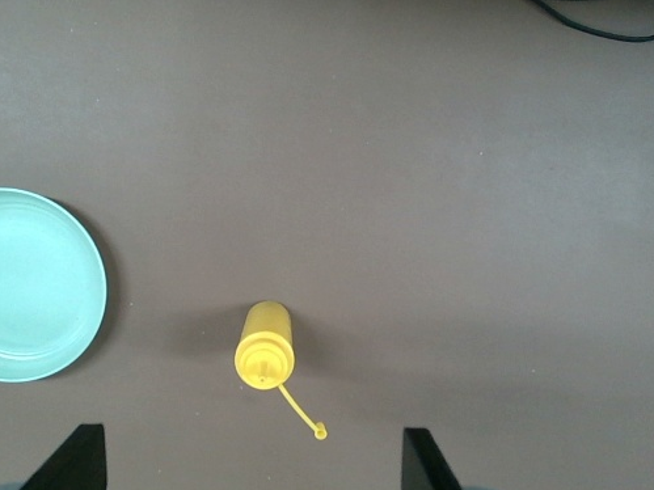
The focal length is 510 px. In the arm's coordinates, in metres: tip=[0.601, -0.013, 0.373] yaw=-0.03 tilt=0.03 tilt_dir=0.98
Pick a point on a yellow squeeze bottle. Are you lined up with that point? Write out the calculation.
Yellow squeeze bottle: pixel (264, 353)
Going straight down, the gripper lands at: (271, 279)
Offset right in the picture: about -0.005 m
Offset up in the picture: about -0.037 m
Picture right, in the arm's axes = (cos(yaw), sin(yaw)) = (cos(-0.03), sin(-0.03)) = (1.000, -0.030)
Picture up, in the arm's axes = (-sin(yaw), cos(yaw)) = (0.030, 1.000)
Move = offset right * picture right + offset up * picture up = -0.005 * (1.000, -0.030) + (-0.037) * (0.030, 1.000) = (-0.006, -0.037) m
New position = tip + move = (0.601, -0.013) + (-0.006, -0.037) = (0.595, -0.050) m
Length of the move = sqrt((-0.006)^2 + (-0.037)^2) = 0.037 m
Lined up (within 0.02 m)? 0.037 >= 0.02, so no
